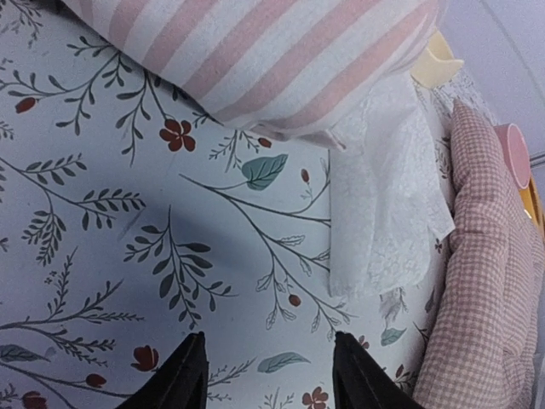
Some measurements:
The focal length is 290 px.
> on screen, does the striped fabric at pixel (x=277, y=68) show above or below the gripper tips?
In the camera image, the striped fabric at pixel (x=277, y=68) is above the gripper tips.
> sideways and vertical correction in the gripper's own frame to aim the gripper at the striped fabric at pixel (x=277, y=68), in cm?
Move 0.2 cm right and 8.8 cm up.
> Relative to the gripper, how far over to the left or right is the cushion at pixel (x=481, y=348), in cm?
15.5 cm right, more or less.
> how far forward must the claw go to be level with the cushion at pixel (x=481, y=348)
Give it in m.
Estimated 0.031 m.
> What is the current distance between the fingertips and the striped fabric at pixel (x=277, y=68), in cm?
Close to 9.4 cm.
